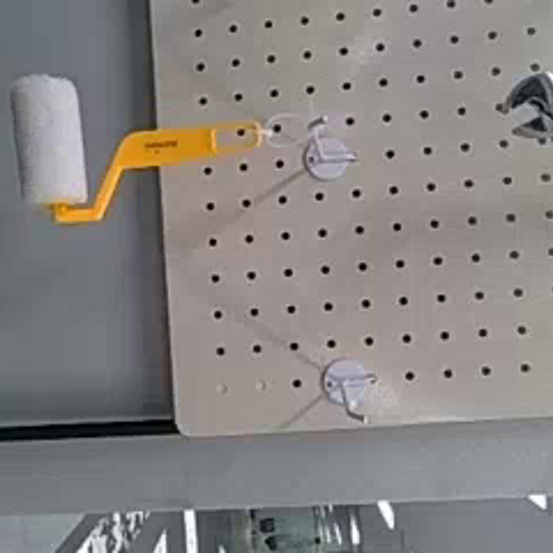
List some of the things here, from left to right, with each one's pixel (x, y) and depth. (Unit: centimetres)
yellow paint roller: [47, 109], 30.1 cm
white adhesive hook: [326, 157], 39.0 cm
white adhesive hook: [346, 383], 38.2 cm

